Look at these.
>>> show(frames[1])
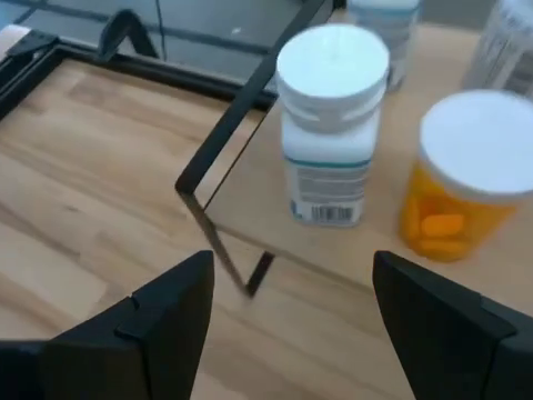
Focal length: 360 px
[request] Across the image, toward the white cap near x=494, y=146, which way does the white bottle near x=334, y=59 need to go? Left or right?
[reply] right
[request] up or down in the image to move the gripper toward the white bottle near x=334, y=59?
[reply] up
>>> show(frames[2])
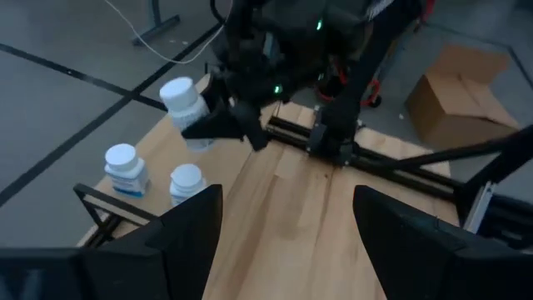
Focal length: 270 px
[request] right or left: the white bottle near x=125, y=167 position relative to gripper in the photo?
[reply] left
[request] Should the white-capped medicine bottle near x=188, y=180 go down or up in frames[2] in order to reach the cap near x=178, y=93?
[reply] up
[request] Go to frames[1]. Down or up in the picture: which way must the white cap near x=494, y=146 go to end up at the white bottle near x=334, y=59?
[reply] up
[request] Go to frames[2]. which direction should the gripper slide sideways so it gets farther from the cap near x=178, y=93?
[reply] right
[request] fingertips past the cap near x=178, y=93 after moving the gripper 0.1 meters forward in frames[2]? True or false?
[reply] False.
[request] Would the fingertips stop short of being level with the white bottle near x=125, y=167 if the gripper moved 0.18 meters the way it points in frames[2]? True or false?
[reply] True.
